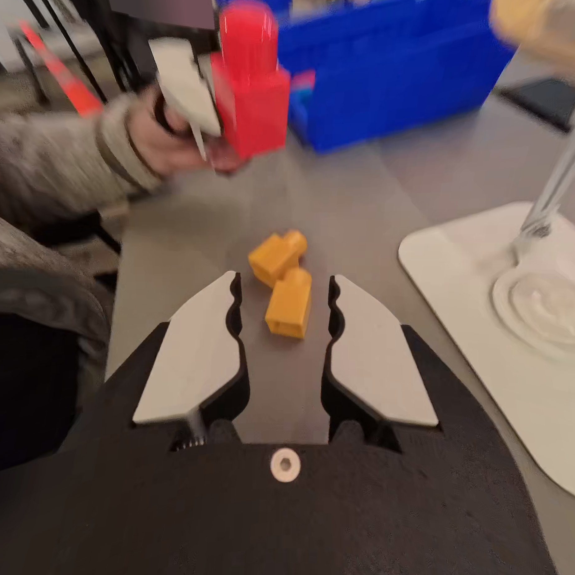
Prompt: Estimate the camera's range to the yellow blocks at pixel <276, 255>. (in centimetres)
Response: 23.7 cm

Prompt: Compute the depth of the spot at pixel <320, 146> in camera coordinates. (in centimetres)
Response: 35.5 cm

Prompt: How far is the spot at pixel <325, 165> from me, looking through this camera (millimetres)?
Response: 352 mm

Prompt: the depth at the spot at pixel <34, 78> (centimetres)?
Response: 257.7 cm

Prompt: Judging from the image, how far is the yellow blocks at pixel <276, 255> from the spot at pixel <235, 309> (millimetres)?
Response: 143 mm

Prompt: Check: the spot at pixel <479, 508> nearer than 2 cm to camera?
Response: no

